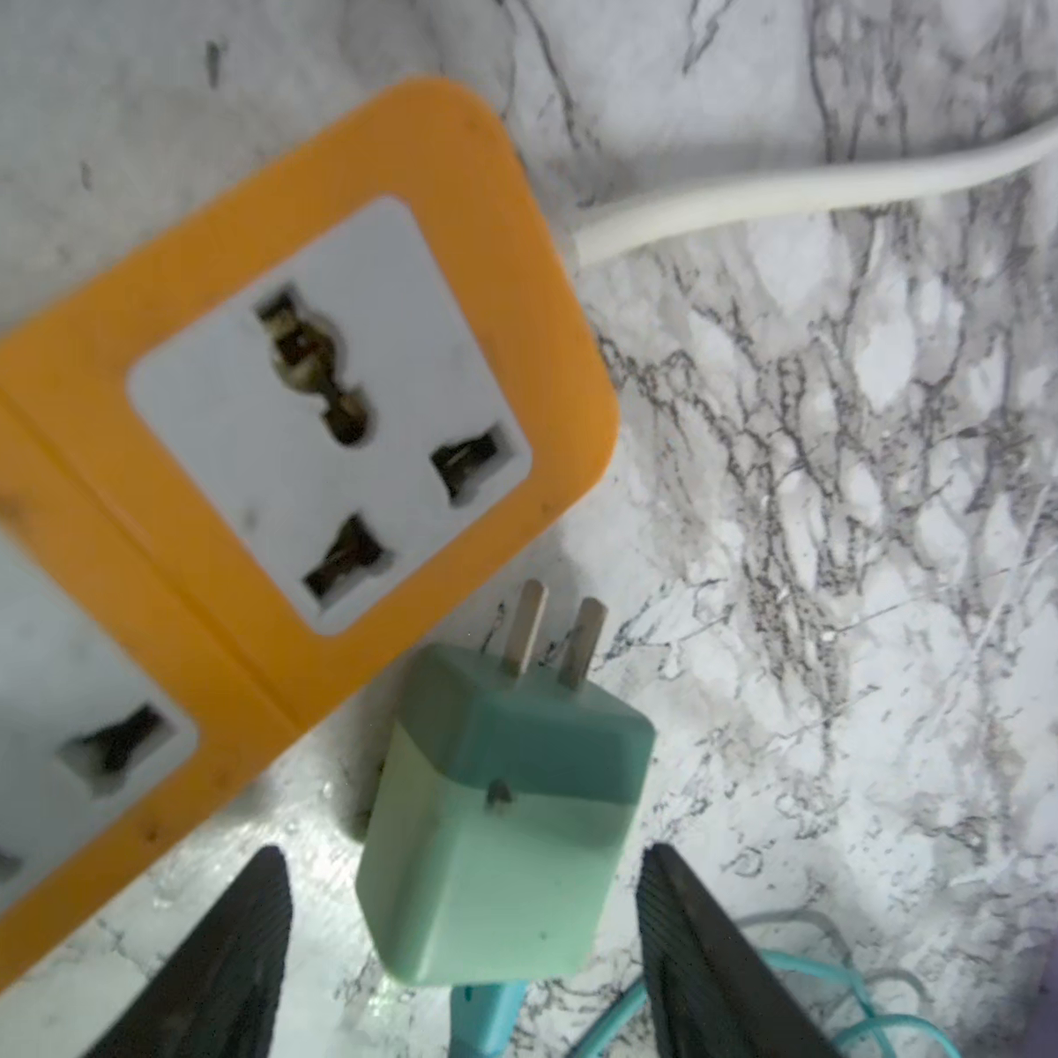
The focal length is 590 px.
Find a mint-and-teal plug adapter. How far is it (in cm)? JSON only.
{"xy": [503, 826], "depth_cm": 9.2}
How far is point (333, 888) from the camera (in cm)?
11.3
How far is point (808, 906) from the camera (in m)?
0.184
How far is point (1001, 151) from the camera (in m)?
0.133
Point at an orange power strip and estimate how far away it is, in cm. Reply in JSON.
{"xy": [101, 513], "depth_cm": 5.6}
